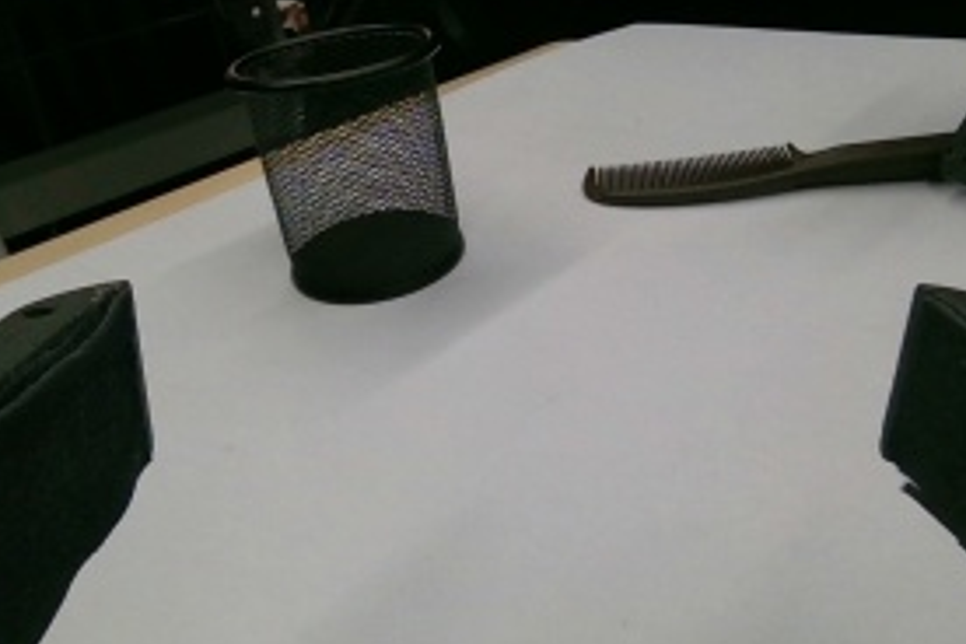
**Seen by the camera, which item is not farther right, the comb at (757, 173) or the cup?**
The cup.

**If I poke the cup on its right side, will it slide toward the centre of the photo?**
No.

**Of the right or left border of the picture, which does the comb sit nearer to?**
Right.

